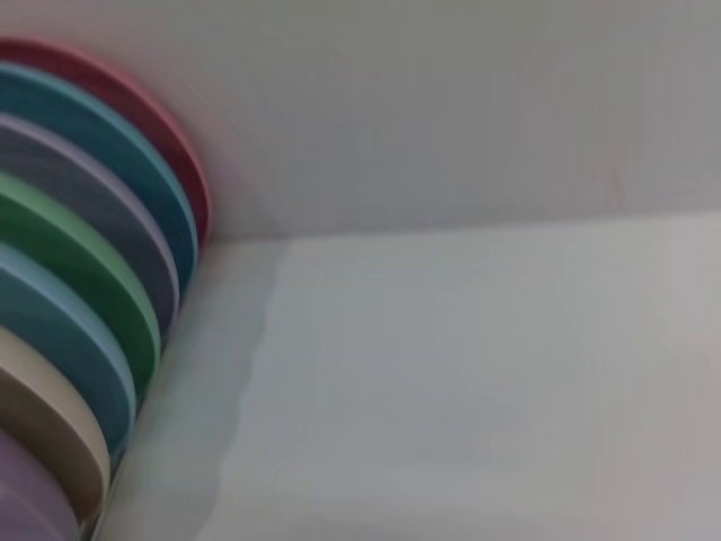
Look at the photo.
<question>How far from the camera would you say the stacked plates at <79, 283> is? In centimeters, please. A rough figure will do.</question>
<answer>The stacked plates at <79, 283> sits about 32 cm away.</answer>
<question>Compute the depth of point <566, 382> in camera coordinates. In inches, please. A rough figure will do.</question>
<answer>Estimated at 13 in.</answer>
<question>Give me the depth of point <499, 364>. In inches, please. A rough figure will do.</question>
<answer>It's roughly 14 in from the lens.</answer>
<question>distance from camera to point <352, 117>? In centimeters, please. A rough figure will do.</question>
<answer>Roughly 39 cm from the viewpoint.</answer>
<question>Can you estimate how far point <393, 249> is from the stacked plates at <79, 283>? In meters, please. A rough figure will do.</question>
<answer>Approximately 0.19 m.</answer>
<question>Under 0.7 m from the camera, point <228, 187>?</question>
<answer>yes</answer>
